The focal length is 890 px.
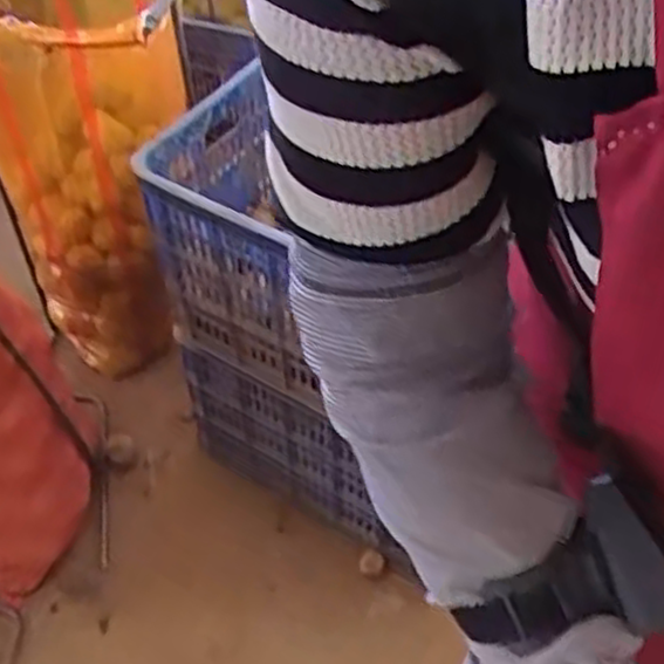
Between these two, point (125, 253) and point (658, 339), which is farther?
point (125, 253)

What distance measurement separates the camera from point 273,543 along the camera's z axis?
147.7 cm

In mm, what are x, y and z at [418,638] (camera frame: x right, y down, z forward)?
(125, 443, 1266)

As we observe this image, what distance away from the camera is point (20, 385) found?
4.363 ft

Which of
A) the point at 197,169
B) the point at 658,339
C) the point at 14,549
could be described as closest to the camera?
the point at 658,339

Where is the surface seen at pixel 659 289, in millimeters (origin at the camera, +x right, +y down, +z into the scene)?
(92, -12, 255)

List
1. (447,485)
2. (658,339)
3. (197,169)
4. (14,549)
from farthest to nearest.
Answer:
(14,549) > (197,169) > (447,485) > (658,339)

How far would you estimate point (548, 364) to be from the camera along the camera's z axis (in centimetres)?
43.4

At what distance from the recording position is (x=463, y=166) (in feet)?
1.088

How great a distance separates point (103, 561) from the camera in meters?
1.448

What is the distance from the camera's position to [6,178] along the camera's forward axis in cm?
137.5

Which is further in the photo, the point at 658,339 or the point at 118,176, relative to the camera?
the point at 118,176

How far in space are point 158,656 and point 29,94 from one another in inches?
33.39

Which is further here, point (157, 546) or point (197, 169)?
point (157, 546)

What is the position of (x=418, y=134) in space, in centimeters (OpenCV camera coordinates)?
(2.9, -6.7, 30.4)

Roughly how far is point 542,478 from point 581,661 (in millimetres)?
80

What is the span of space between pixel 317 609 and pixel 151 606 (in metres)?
0.278

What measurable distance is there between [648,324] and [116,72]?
133.7 centimetres

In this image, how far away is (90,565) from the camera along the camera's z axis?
1.441m

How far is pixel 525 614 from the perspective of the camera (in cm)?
39.2

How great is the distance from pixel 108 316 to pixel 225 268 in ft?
1.937

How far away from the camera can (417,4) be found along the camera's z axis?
27.6 cm

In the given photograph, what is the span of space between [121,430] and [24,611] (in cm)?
36.6
